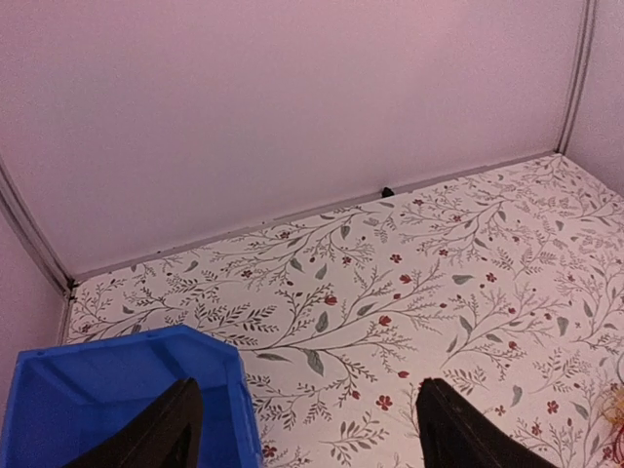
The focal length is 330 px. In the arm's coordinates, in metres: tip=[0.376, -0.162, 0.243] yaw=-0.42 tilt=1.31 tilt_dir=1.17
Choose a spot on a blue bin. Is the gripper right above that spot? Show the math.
Blue bin: pixel (76, 394)
Going straight down, the gripper lands: below the image
Gap right in the image ≈ -0.283 m
Gap up in the image ≈ 0.057 m
Image right, in the arm's axes = (cos(yaw), sin(yaw)) = (cos(-0.42), sin(-0.42)) = (0.913, -0.408)
Image up, in the arm's axes = (-sin(yaw), cos(yaw)) = (0.408, 0.913)
Move = gap right × image right + gap up × image up = -0.283 × (0.913, -0.408) + 0.057 × (0.408, 0.913) = (-0.235, 0.168) m
Goal = tip + move = (0.376, -0.162) + (-0.235, 0.168) = (0.141, 0.006) m
Distance to move = √((-0.235)² + 0.168²) = 0.289 m
Lined up (within 0.02 m)? 0.289 ≥ 0.02, so no
